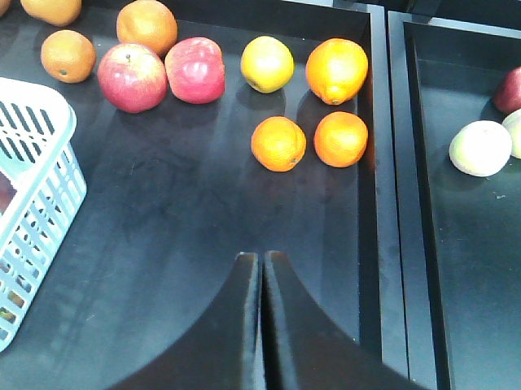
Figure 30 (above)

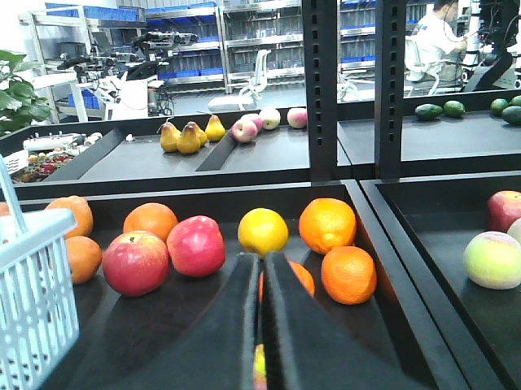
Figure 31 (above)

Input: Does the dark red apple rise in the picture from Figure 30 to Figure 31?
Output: no
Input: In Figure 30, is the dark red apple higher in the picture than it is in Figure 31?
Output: yes
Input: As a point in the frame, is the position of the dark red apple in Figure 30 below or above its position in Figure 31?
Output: above
